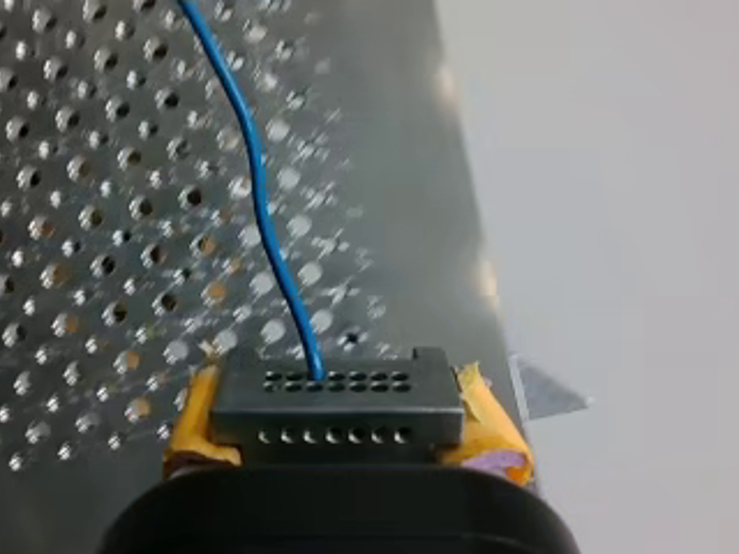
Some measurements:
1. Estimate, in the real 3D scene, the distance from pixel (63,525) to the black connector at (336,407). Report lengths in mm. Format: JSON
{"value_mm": 214}
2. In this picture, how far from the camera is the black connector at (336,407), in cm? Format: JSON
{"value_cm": 10.8}
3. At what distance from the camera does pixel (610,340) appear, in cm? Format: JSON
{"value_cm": 30.8}
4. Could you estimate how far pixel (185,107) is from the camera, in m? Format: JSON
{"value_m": 0.274}
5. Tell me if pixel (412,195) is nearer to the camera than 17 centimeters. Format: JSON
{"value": false}
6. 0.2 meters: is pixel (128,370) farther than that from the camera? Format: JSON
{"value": true}
